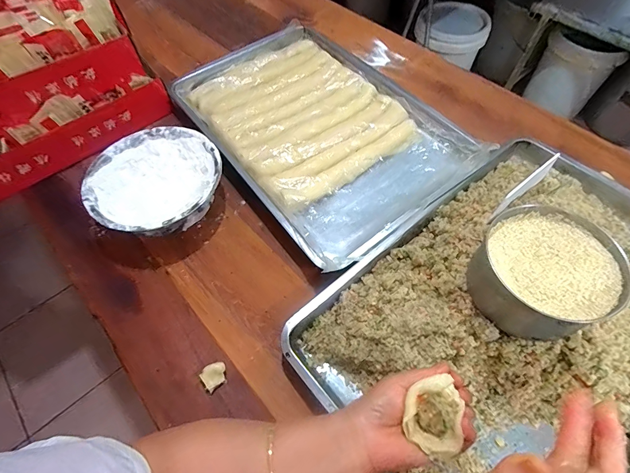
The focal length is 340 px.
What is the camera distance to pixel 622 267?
0.356 meters

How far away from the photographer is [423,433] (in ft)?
1.058

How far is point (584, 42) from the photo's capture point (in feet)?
4.379

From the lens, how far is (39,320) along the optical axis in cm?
122.4

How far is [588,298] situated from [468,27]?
1.485m

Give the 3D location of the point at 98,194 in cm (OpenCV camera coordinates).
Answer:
(-36.8, -7.1, 58.0)

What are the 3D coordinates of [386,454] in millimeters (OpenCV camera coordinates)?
(64, 195, 304)

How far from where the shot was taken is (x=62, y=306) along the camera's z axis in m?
1.246

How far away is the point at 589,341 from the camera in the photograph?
15.69 inches

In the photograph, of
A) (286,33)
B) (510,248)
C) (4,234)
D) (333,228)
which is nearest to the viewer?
(510,248)

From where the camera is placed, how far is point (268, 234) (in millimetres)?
603

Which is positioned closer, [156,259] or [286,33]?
[156,259]

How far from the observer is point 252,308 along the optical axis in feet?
1.755

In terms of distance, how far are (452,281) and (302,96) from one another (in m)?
0.525

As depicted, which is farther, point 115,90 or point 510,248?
point 115,90

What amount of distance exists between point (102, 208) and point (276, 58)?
0.521 meters

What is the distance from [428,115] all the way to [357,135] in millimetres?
152

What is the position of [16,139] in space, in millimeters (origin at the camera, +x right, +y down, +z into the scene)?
(-549, -179, 625)

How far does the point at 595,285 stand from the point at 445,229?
212 mm

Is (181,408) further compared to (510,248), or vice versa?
(181,408)

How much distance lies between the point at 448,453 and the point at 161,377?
37.9 centimetres

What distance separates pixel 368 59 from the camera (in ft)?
2.788

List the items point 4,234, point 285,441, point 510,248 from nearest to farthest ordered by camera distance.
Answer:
point 285,441
point 510,248
point 4,234
